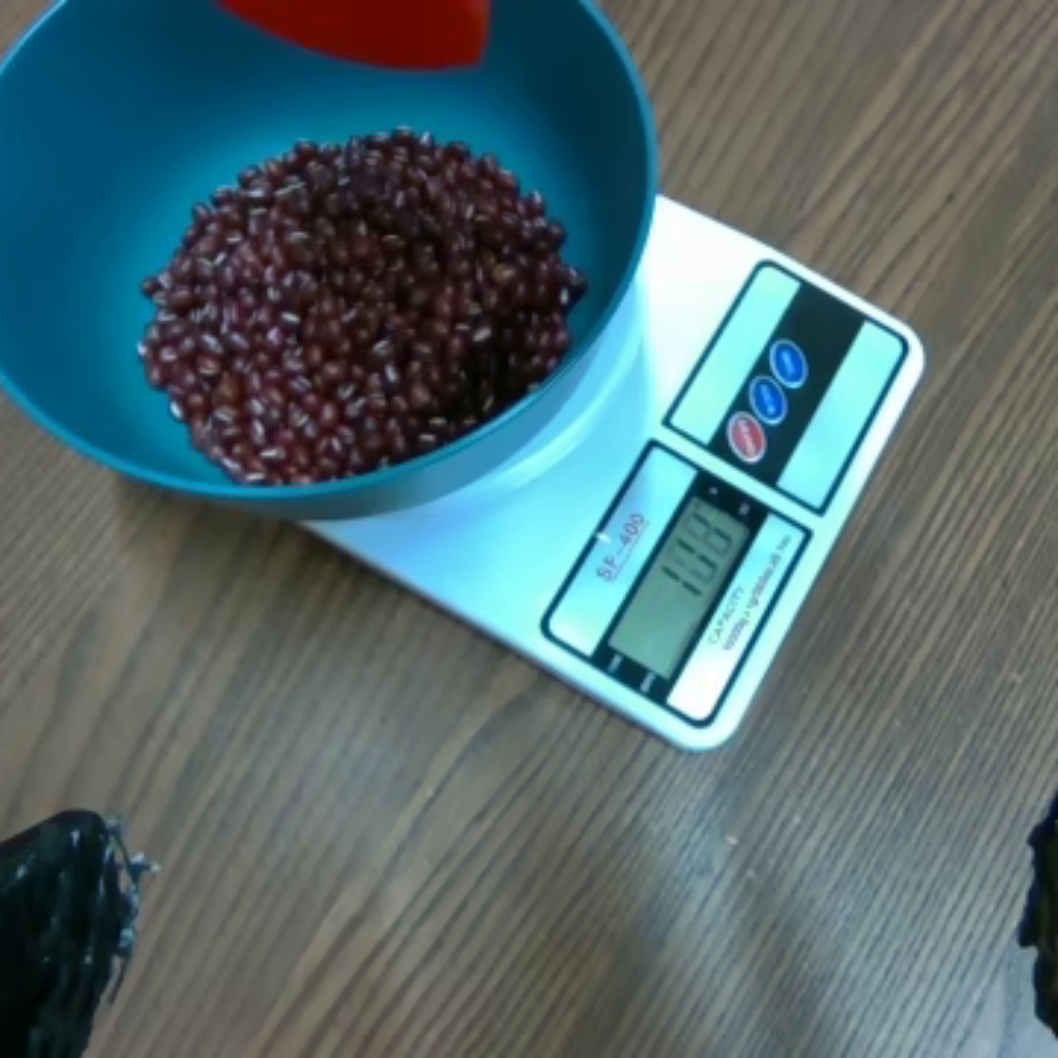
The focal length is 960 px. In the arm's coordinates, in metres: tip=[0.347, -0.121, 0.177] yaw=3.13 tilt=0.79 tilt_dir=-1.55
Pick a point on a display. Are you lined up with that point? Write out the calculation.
Display: at (674, 601)
Spot straight below the gripper: (608, 868)
Gap right in the image ≈ 0.019 m
Gap up in the image ≈ 0.073 m
Image right, in the arm's axes = (cos(yaw), sin(yaw)) = (cos(3.13), sin(3.13)) = (-1.000, 0.012)
Image up, in the arm's axes = (-sin(yaw), cos(yaw)) = (-0.012, -1.000)
Move = gap right * image right + gap up * image up = 0.019 * (-1.000, 0.012) + 0.073 * (-0.012, -1.000) = (-0.020, -0.073) m
Target = tip + move = (0.347, -0.121) + (-0.020, -0.073) = (0.327, -0.194) m
Length of the move = sqrt((-0.020)^2 + (-0.073)^2) = 0.076 m
Lined up (within 0.02 m)? 0.076 >= 0.02, so no
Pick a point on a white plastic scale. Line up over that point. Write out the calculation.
White plastic scale: at (627, 553)
Spot straight below the gripper: (608, 868)
Gap right in the image ≈ 0.006 m
Gap up in the image ≈ 0.086 m
Image right, in the arm's axes = (cos(yaw), sin(yaw)) = (cos(3.13), sin(3.13)) = (-1.000, 0.012)
Image up, in the arm's axes = (-sin(yaw), cos(yaw)) = (-0.012, -1.000)
Move = gap right * image right + gap up * image up = 0.006 * (-1.000, 0.012) + 0.086 * (-0.012, -1.000) = (-0.007, -0.086) m
Target = tip + move = (0.347, -0.121) + (-0.007, -0.086) = (0.340, -0.207) m
Length of the move = sqrt((-0.007)^2 + (-0.086)^2) = 0.086 m
Lined up to begin with (within 0.02 m)? 0.086 >= 0.02, so no
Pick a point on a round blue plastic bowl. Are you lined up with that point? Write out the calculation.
Round blue plastic bowl: at (145, 98)
Spot straight below the gripper: (608, 868)
Gap right in the image ≈ -0.128 m
Gap up in the image ≈ 0.202 m
Image right, in the arm's axes = (cos(yaw), sin(yaw)) = (cos(3.13), sin(3.13)) = (-1.000, 0.012)
Image up, in the arm's axes = (-sin(yaw), cos(yaw)) = (-0.012, -1.000)
Move = gap right * image right + gap up * image up = -0.128 * (-1.000, 0.012) + 0.202 * (-0.012, -1.000) = (0.126, -0.204) m
Target = tip + move = (0.347, -0.121) + (0.126, -0.204) = (0.473, -0.325) m
Length of the move = sqrt(0.126^2 + (-0.204)^2) = 0.240 m
Lined up (within 0.02 m)? 0.240 >= 0.02, so no
